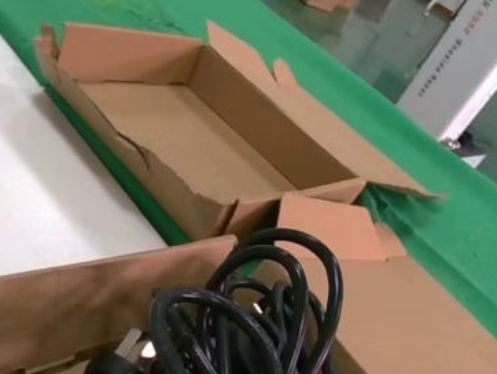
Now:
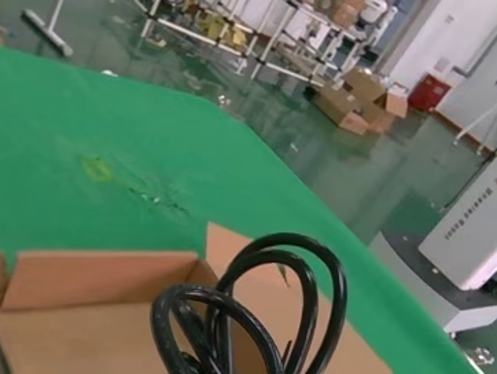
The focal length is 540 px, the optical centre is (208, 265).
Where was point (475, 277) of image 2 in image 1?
[450, 128]
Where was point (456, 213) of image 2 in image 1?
[428, 68]
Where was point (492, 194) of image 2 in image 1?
[461, 44]
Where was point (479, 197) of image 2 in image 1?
[450, 49]
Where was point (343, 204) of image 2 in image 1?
hidden
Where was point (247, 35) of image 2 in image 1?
out of view
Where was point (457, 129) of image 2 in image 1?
out of view
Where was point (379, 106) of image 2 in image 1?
out of view
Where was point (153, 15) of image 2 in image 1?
out of view
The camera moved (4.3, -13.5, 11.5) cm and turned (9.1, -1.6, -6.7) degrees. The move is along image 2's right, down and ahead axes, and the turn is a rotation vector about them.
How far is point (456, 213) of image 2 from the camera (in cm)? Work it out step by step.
Match in image 1: (428, 68)
Lens distortion: small
With the camera's turn undone = (428, 68) rotated by (-9.1, 1.6, 6.7) degrees = (453, 185)
Shift in y = 185 - 213 = -28 px
Pixels from centre = 185 - 265 = -80 px
Depth = (focal length * move down - pixels from centre * move ahead) / shift = (540 * (-13.5) - (-80) * 11.5) / (-28) = (-7290 - (-920)) / (-28) = -6370 / (-28) = 227.5 cm
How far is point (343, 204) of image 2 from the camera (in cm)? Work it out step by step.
Match in image 1: hidden, so can't triangulate
Depth by eye ≈ 334.6 cm
